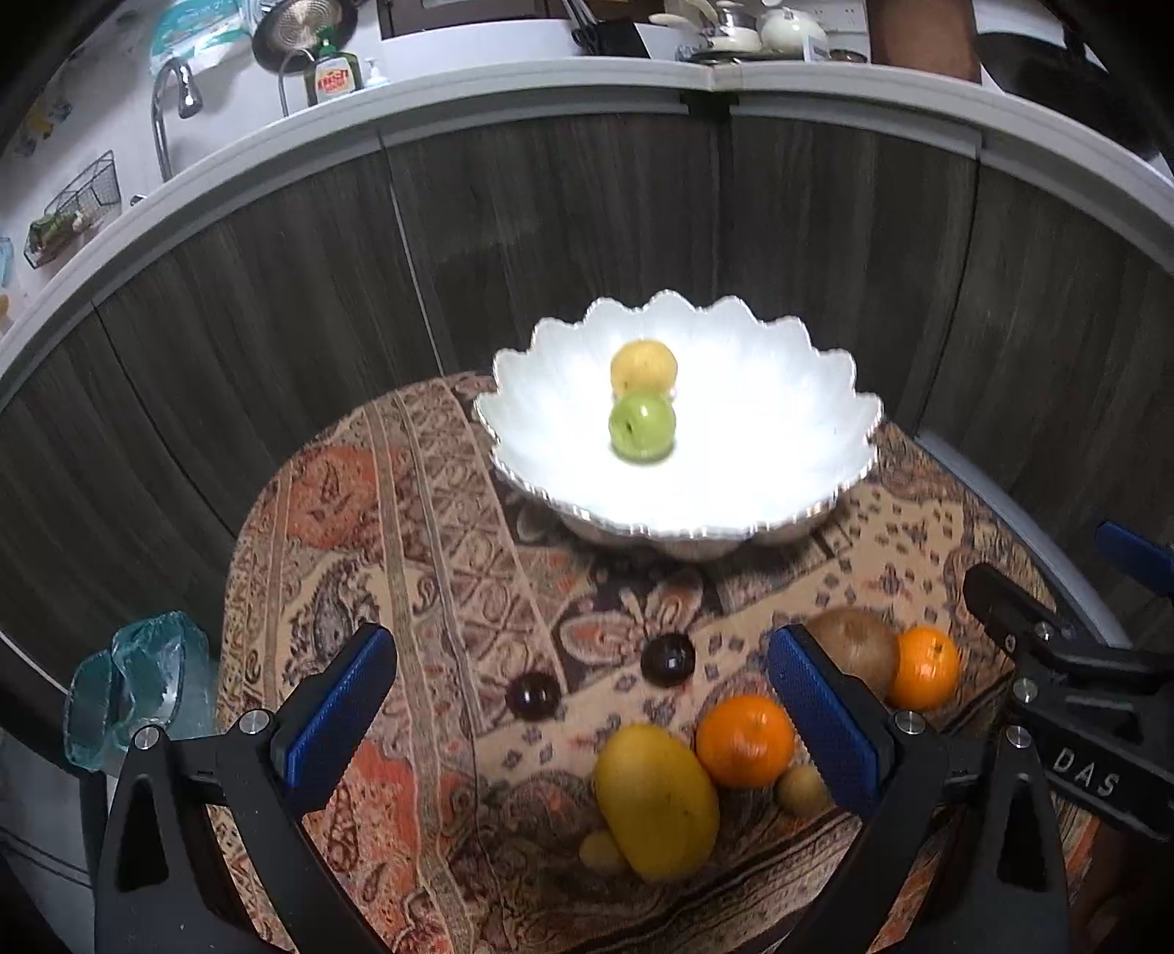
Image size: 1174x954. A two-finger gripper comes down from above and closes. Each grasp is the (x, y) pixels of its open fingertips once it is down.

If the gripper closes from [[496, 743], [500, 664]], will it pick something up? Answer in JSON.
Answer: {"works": false, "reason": "slips"}

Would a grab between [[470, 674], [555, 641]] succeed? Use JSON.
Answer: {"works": false, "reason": "misses"}

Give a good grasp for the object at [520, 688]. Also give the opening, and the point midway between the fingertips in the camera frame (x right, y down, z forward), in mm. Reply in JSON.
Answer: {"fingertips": [[492, 721], [578, 677]], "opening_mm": 50, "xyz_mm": [-24, 102, 213]}

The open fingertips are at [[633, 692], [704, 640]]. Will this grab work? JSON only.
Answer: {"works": false, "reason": "blocked"}

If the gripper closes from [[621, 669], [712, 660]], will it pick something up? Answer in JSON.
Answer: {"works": true}

